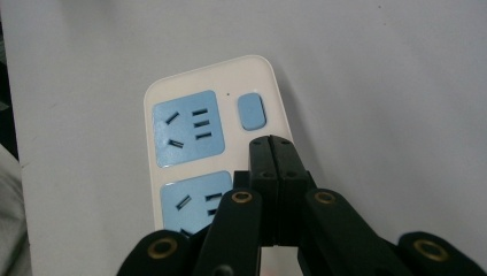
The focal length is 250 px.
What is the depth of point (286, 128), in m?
0.114
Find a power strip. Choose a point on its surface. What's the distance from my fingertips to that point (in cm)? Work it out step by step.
Where the fingertips would meet: pixel (262, 152), depth ≈ 11.2 cm
Power strip: pixel (214, 106), depth ≈ 12.3 cm
Forward = object depth − fingertip depth = 12.3 − 11.2 = 1.1 cm
Right of the fingertips ≈ -2.3 cm
Down from the fingertips ≈ -2.2 cm
Distance = √(forward² + right² + down²) = √(1.1² + (-2.3)² + (-2.2)²) = 3.4 cm
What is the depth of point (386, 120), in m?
0.136
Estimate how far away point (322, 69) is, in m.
0.150
